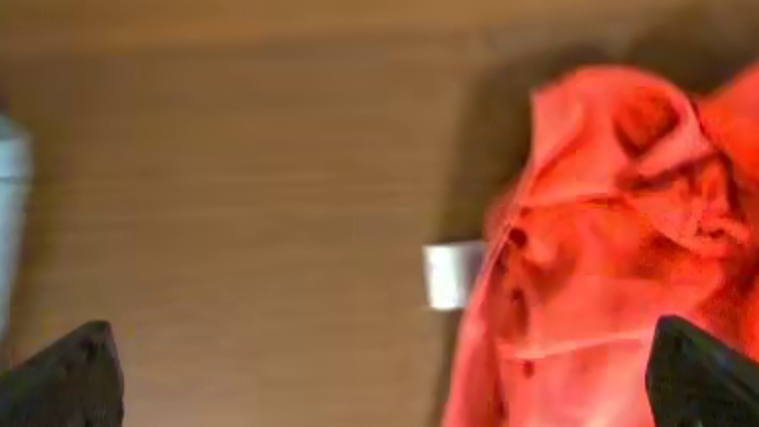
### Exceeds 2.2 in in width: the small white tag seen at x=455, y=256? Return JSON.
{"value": false}

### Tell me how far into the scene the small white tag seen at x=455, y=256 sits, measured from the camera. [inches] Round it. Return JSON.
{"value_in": 14}

